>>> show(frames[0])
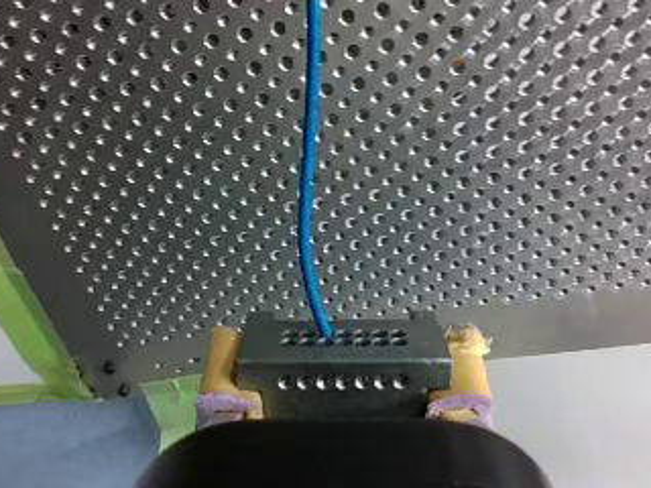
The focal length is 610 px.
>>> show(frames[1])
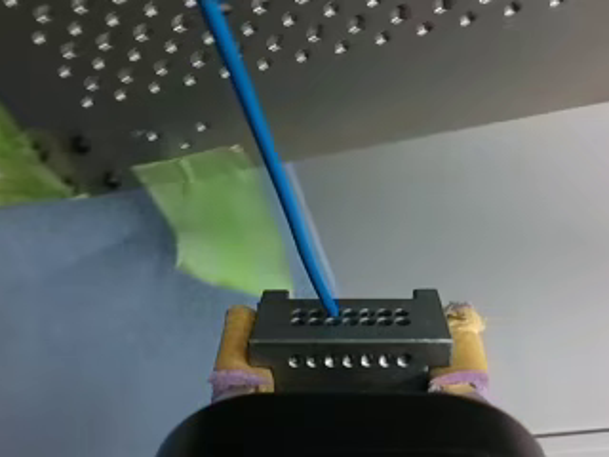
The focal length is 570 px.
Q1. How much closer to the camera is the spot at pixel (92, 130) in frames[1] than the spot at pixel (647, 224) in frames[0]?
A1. 93 millimetres

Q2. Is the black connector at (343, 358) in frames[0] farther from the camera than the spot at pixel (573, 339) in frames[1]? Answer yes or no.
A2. No

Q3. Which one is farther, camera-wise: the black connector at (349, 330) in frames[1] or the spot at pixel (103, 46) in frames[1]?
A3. The spot at pixel (103, 46) in frames[1]

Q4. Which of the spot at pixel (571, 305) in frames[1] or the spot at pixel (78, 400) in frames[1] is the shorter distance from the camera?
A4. The spot at pixel (571, 305) in frames[1]

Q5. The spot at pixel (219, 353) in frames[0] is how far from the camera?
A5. 122 millimetres

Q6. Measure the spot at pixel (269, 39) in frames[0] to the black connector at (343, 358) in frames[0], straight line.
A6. 290 millimetres

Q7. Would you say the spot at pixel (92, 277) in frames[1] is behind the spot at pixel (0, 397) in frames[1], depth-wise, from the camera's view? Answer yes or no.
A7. No

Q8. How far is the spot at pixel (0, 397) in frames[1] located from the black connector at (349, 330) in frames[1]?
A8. 584 millimetres

